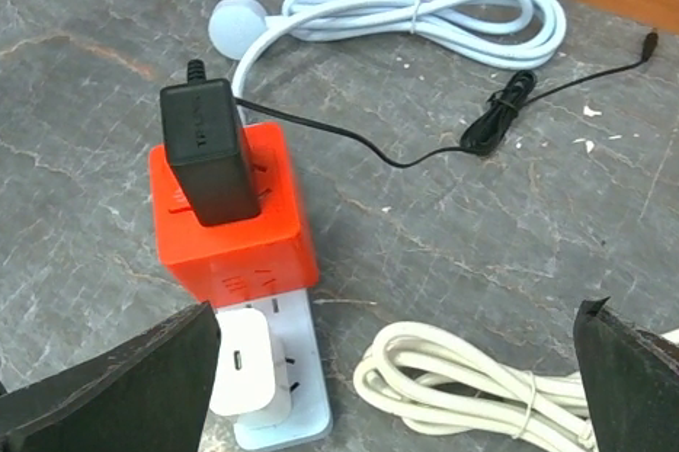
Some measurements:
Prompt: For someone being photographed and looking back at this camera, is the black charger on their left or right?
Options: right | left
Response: right

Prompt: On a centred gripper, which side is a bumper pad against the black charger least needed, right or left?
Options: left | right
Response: right

